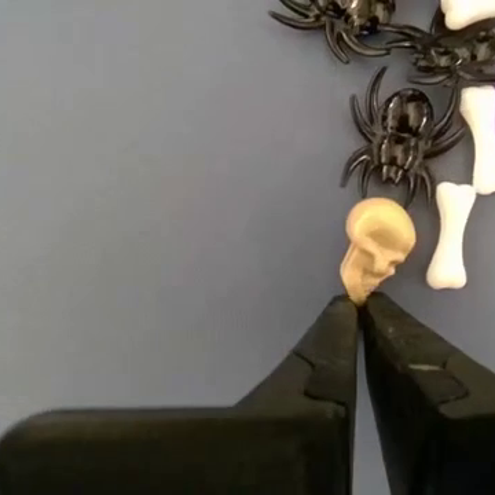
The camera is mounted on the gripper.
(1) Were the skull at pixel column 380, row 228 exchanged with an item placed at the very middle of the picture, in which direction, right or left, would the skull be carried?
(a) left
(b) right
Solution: (a) left
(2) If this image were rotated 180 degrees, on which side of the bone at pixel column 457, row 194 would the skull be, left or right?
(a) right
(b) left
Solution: (a) right
